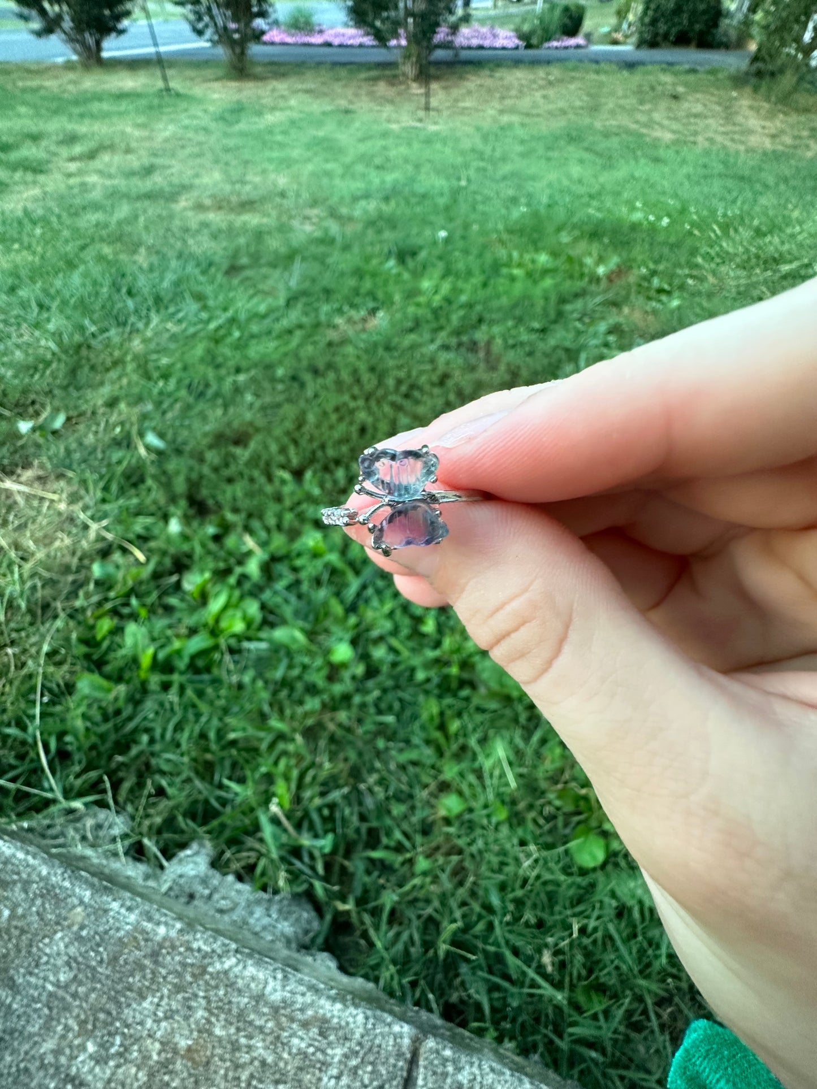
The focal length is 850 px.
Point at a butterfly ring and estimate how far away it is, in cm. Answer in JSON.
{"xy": [398, 499], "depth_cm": 10.0}
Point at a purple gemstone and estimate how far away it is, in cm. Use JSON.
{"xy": [399, 471], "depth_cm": 10.2}
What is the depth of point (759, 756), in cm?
9.7
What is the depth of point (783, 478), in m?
0.125
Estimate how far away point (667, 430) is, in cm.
12.0
